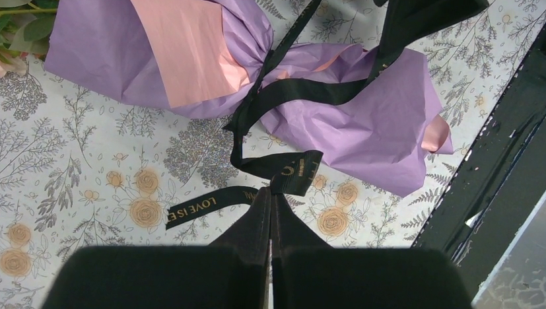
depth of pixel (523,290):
15.3 inches.
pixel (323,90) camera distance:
11.3 inches.
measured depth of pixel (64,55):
9.4 inches.
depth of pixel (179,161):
13.6 inches.
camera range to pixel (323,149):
11.0 inches.
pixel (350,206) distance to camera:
14.3 inches.
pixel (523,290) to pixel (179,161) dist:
19.8 inches.
